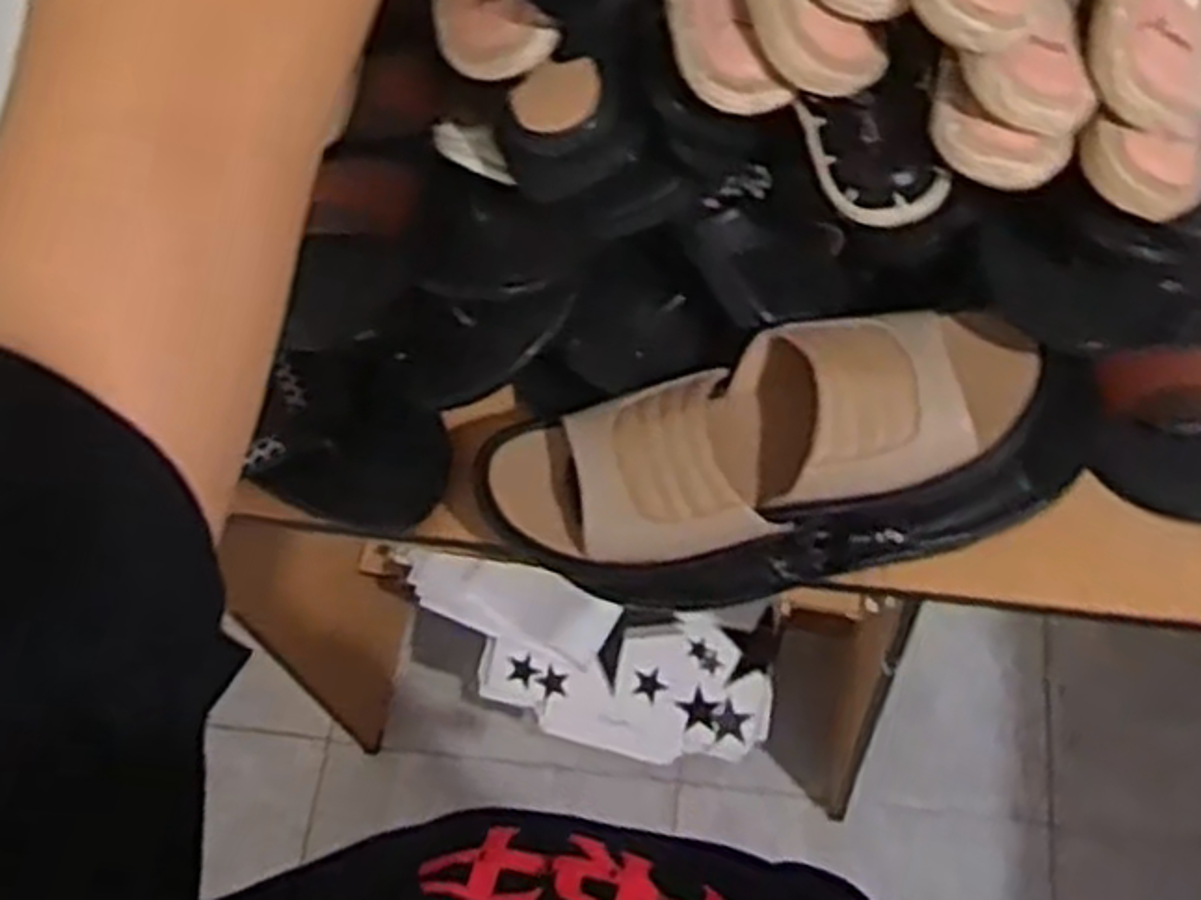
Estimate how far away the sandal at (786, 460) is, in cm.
72.4
